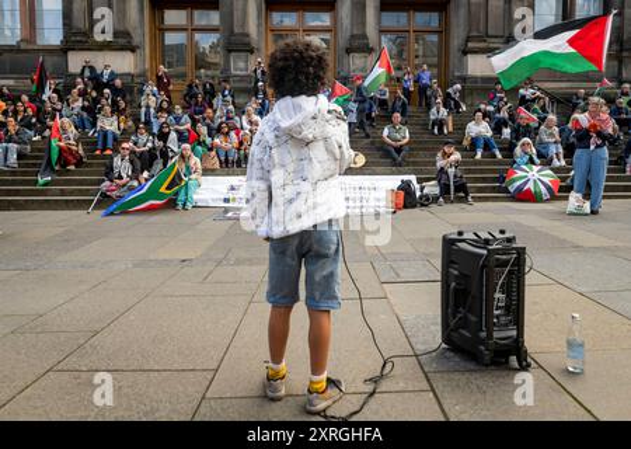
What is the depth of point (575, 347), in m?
3.621
